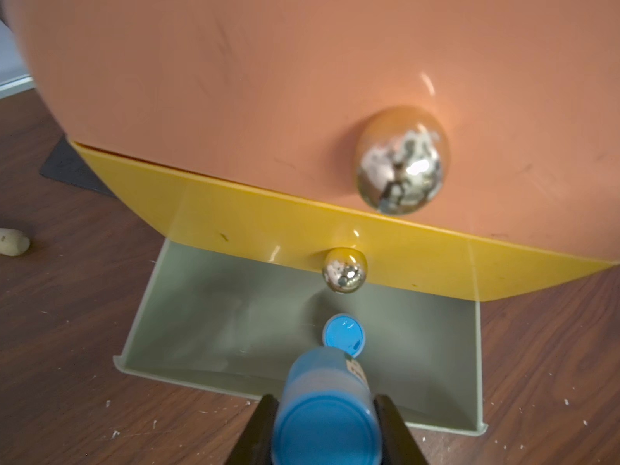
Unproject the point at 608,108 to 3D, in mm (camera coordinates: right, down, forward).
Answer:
(59, -23, 50)

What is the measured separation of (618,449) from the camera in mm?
234

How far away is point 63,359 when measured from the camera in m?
0.23

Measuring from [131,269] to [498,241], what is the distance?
0.960 ft

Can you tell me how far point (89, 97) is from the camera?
0.07 m

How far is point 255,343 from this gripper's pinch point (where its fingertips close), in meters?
0.16

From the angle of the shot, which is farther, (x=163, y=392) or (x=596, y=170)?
(x=163, y=392)

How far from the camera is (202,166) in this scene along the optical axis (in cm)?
8.4

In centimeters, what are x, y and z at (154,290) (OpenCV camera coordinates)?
(-9.8, 3.5, 16.9)

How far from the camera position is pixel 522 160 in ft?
0.20

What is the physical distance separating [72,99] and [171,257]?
0.12m

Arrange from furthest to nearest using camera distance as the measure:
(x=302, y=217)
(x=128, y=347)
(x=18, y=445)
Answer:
(x=18, y=445) → (x=128, y=347) → (x=302, y=217)

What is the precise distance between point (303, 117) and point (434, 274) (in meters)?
0.11

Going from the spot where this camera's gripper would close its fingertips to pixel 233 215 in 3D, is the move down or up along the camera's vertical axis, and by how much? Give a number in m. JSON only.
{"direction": "up", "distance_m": 0.062}

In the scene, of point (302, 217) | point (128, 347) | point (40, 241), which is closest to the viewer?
point (302, 217)

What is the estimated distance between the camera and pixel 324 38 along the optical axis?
49 mm

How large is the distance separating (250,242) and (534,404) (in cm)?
32.1

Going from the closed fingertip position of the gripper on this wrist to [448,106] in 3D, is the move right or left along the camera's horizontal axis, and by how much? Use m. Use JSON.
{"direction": "right", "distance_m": 0.024}

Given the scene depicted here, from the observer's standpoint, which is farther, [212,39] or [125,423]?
[125,423]

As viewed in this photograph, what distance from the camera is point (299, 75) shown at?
0.06m

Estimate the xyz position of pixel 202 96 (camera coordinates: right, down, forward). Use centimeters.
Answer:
(-2.5, -2.9, 6.4)

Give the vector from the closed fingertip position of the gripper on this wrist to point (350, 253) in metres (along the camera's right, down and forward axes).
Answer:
(0.013, -0.047, 0.026)

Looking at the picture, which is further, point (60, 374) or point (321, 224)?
point (60, 374)

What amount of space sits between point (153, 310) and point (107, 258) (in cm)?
13.2

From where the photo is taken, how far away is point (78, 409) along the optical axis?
21.7cm

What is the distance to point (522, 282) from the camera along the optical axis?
0.13 m
